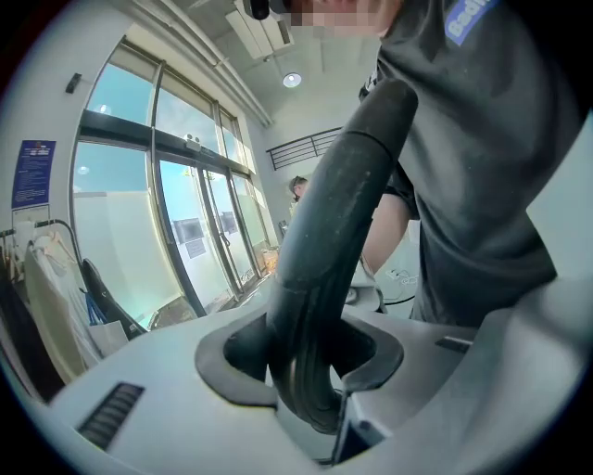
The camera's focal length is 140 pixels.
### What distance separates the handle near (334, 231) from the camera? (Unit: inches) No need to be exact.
2

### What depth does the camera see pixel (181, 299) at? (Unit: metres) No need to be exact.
1.29

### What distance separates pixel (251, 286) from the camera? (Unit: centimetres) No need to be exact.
265

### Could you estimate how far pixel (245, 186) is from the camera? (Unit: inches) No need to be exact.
128

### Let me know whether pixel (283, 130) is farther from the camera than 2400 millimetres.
yes

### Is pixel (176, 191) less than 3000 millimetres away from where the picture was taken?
yes

